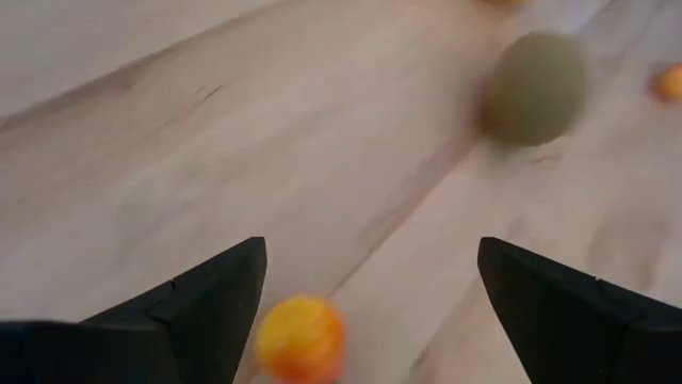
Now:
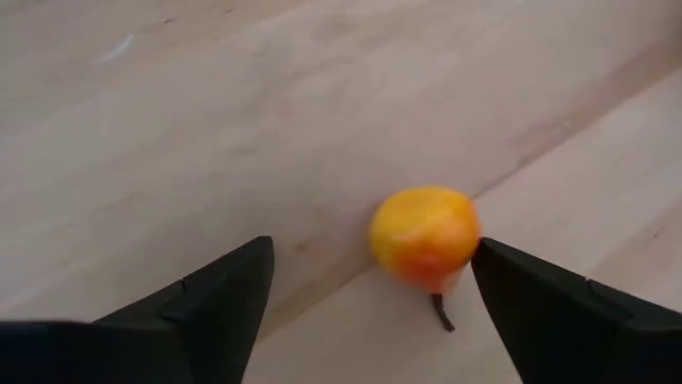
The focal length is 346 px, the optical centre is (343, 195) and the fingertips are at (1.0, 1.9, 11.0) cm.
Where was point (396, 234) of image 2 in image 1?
[276, 343]
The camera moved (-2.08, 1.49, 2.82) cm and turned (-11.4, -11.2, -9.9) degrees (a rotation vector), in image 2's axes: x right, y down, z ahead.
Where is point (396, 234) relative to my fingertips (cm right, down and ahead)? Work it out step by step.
Same point in image 1: (276, 343)
Lens distortion: small
Corrected for the turn = (276, 343) rotated by (11.4, 11.2, 9.9) degrees = (329, 258)
Parallax in x = 329 - 396 = -67 px
Pixels from centre = 329 - 343 = -14 px
Depth = (focal length * move right - pixels from centre * move ahead) / parallax = (346 * (-2.08) - (-14) * 2.82) / (-67) = (-719.68 - (-39.48)) / (-67) = -680.2 / (-67) = 10.2 cm
Right of the camera = (x - centre x) * depth / focal length = (396 - 343) * 10.2 / 346 = 1.6 cm
Down from the camera = (y - centre y) * depth / focal length = (234 - 195) * 10.2 / 346 = 1.1 cm
From the fingertips = (right, down, depth) - fingertips = (1.6, 1.1, 10.2) - (1.0, 1.9, 11.0) = (0.6, -0.8, -0.8) cm
If I closed now, would that point be between the fingertips? maybe
